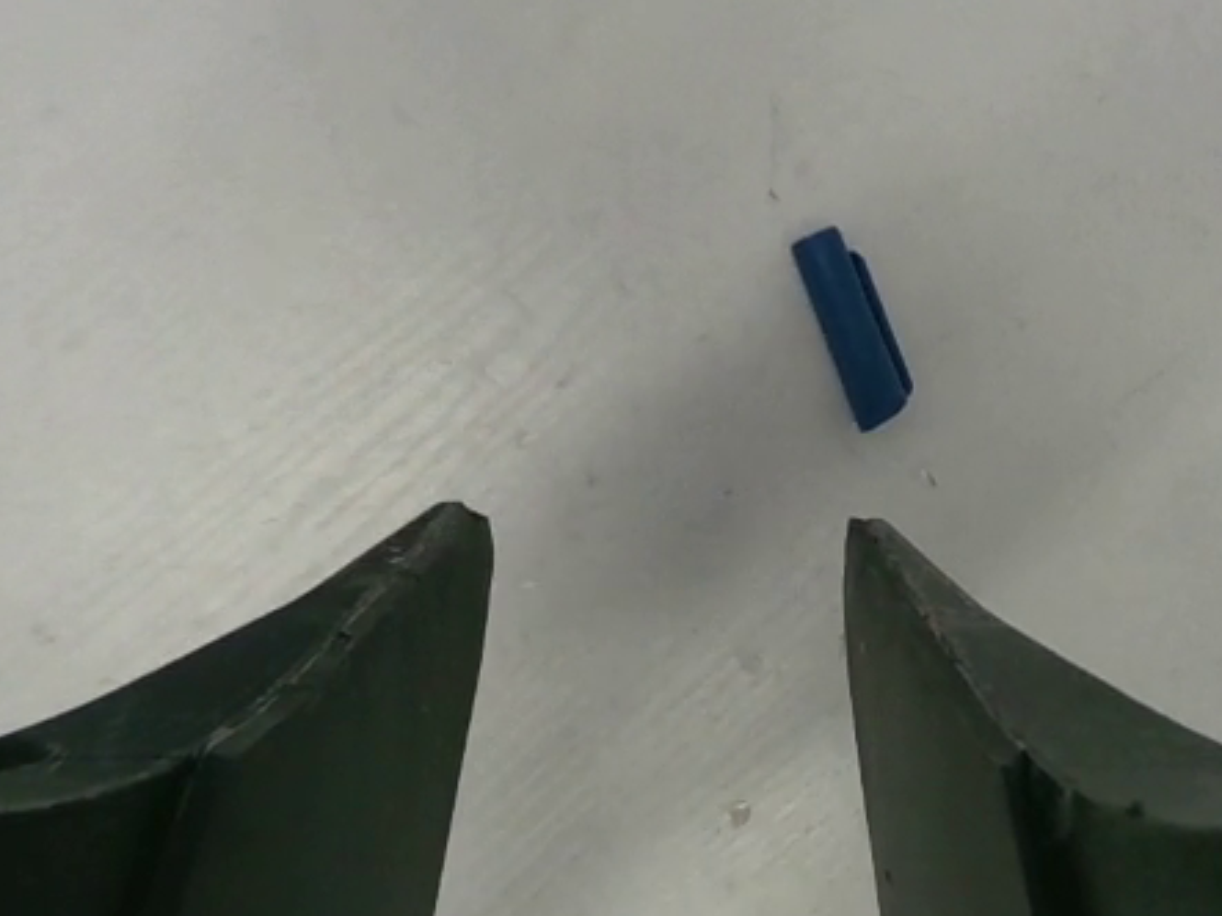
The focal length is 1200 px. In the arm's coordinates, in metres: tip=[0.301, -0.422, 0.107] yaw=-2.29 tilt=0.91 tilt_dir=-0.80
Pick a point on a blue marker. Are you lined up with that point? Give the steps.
Blue marker: at (831, 266)
Where the gripper would land if lowered straight down: (631, 496)
Error right in the image ≈ 0.041 m
Error up in the image ≈ 0.048 m
Image right, in the arm's axes = (cos(yaw), sin(yaw)) = (cos(-2.29), sin(-2.29)) = (-0.659, -0.752)
Image up, in the arm's axes = (-sin(yaw), cos(yaw)) = (0.752, -0.659)
Move = error right * image right + error up * image up = 0.041 * (-0.659, -0.752) + 0.048 * (0.752, -0.659) = (0.009, -0.062) m
Target = tip + move = (0.301, -0.422) + (0.009, -0.062) = (0.310, -0.484) m
Distance to move = sqrt(0.009^2 + (-0.062)^2) = 0.063 m
Lined up (within 0.02 m)? 0.063 >= 0.02, so no
